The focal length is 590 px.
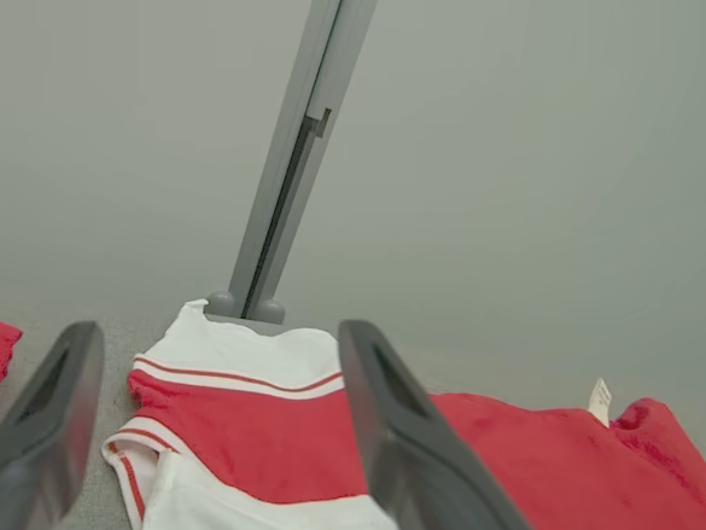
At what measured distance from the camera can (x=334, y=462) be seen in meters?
0.311

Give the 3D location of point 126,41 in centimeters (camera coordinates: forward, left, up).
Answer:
(61.0, 23.9, 23.9)

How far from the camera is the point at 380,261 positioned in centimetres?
83.2

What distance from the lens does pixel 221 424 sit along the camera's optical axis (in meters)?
0.302

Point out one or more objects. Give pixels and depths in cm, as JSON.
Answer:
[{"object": "garment", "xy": [256, 429], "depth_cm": 31.1}]

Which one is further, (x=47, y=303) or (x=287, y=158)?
(x=287, y=158)

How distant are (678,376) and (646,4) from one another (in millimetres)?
626

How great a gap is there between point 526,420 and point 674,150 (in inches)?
24.51

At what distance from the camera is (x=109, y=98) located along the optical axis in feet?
2.052

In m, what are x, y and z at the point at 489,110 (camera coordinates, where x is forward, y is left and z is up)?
(0.793, -0.165, 0.191)

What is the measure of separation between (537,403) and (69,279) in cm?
53.5

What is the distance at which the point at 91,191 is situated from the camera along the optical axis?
25.85 inches

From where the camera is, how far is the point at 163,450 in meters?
0.248

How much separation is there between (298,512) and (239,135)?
0.518 m

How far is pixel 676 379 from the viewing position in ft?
3.656

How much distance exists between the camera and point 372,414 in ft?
0.298

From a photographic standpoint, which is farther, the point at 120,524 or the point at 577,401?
the point at 577,401

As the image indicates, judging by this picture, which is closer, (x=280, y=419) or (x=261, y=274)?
(x=280, y=419)
